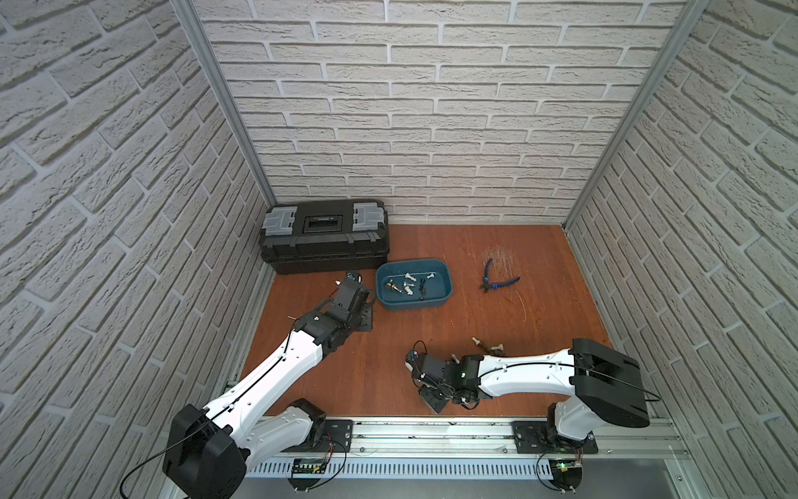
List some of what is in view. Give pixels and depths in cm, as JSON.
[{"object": "blue handled pliers", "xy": [486, 285], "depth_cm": 103.2}, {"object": "aluminium mounting rail", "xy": [372, 438], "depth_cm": 76.8}, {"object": "teal plastic storage tray", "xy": [402, 285], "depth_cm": 102.4}, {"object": "black plastic toolbox", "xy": [314, 237], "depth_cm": 94.1}]
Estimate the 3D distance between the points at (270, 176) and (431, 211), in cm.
62.1
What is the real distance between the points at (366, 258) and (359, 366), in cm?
33.6
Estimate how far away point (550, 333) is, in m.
0.94
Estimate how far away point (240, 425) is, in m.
0.41
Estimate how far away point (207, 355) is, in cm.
82.9
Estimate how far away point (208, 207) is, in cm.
81.2
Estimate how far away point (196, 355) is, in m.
0.78
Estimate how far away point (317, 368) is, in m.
0.55
